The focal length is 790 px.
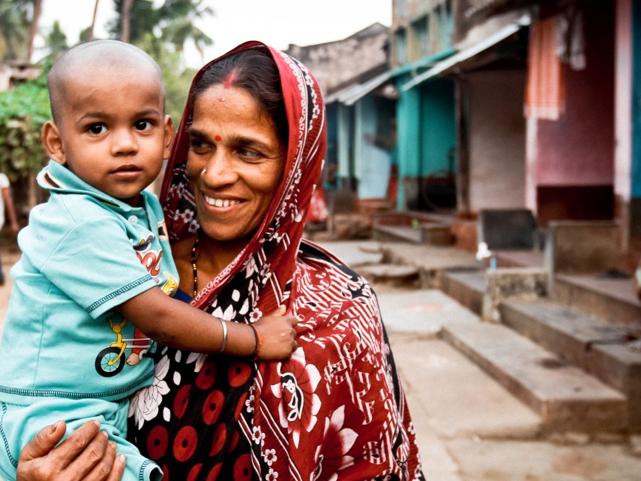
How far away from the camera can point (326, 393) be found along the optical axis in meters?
1.60

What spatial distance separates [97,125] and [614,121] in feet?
29.2

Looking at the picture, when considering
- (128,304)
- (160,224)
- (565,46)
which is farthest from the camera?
(565,46)

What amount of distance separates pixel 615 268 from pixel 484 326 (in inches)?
54.1

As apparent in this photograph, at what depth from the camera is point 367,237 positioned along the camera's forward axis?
16.5m

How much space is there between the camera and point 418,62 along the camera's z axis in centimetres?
1608

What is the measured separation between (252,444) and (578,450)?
3986mm

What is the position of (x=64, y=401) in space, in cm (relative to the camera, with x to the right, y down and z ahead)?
(-48, 30, 144)

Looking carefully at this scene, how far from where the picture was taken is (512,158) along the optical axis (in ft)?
45.9

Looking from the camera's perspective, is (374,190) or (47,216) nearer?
(47,216)

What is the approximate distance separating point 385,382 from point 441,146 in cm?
1567

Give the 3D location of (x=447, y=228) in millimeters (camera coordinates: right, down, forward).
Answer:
(1979, -185, 12622)

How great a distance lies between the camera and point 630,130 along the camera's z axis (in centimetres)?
772

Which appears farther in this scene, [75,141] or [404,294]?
[404,294]

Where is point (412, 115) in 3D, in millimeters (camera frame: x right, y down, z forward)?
(1924, -2643, 16905)

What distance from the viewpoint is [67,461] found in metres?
1.35

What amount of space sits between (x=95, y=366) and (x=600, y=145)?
31.8ft

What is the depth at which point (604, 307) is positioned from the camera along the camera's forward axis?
664cm

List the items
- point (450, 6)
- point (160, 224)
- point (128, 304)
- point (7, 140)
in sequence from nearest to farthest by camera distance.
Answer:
point (128, 304)
point (160, 224)
point (7, 140)
point (450, 6)

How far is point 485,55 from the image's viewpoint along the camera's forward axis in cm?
1108

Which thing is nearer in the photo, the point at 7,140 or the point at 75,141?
the point at 75,141

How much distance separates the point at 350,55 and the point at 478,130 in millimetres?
12725

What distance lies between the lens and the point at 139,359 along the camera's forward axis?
1.54 meters
